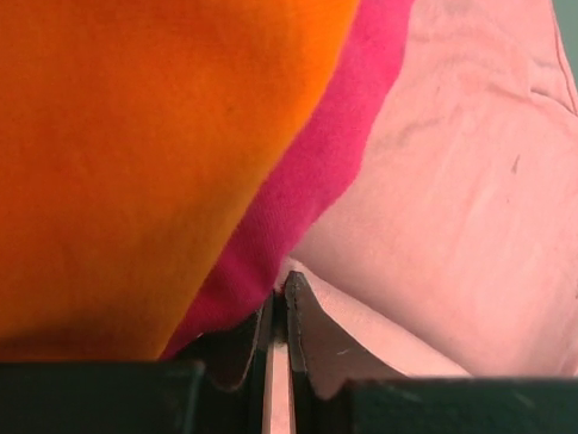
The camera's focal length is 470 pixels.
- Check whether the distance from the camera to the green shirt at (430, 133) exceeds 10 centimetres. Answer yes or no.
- No green shirt visible.
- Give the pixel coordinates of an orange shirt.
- (92, 116)
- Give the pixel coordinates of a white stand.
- No white stand in view.
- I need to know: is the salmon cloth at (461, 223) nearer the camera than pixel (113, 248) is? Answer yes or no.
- No.
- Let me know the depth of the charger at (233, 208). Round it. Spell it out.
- Not in the image.
